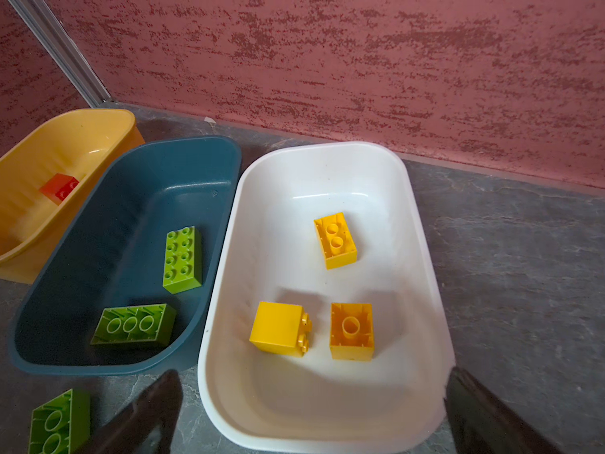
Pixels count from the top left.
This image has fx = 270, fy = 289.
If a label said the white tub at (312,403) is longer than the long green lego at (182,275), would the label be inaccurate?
no
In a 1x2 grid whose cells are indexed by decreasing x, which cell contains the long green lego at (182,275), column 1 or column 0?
column 1
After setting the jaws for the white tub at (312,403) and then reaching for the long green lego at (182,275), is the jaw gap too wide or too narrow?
too wide
